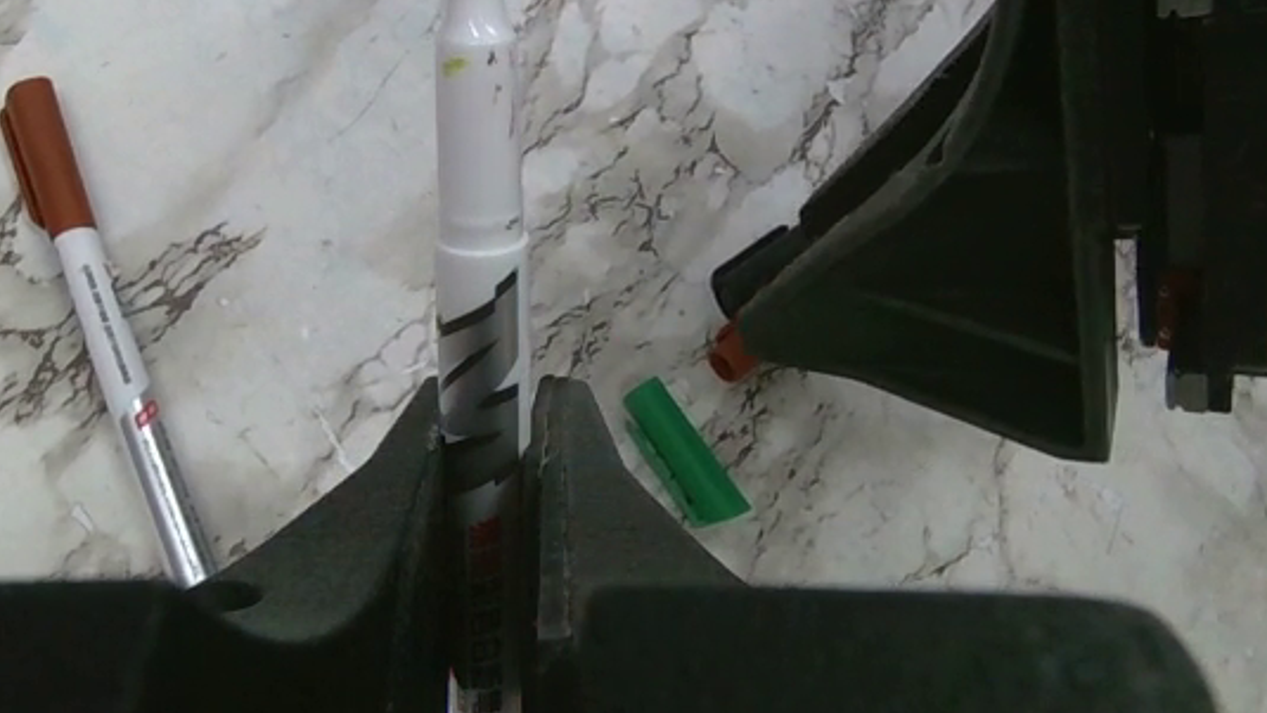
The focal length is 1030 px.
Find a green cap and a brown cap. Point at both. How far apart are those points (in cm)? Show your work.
Green cap: at (673, 448), depth ≈ 26.2 cm
Brown cap: at (31, 117), depth ≈ 24.6 cm
Gap across the image ≈ 17.7 cm
Depth gap = 26.2 − 24.6 = 1.6 cm
Straight-line distance = √(gap across the image² + depth gap²) = √(17.7² + 1.6²) = 17.8 cm
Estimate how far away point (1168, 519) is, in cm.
30.7
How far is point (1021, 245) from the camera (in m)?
0.180
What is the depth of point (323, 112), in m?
0.279
